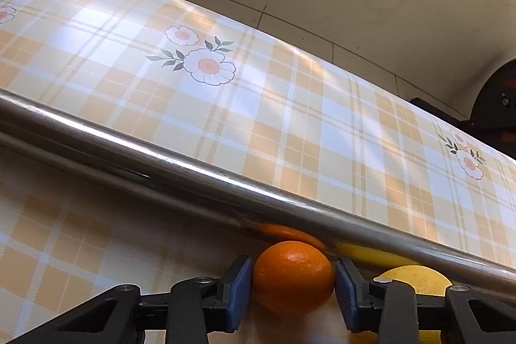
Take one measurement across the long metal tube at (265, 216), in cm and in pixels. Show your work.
Actual span ≈ 2.5 cm
Opposite edges: (259, 235), (275, 188)
Span in the image = √((275 − 259)² + (235 − 188)²) = 50 px
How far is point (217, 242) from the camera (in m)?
0.177
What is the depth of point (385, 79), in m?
1.366
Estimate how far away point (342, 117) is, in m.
0.280
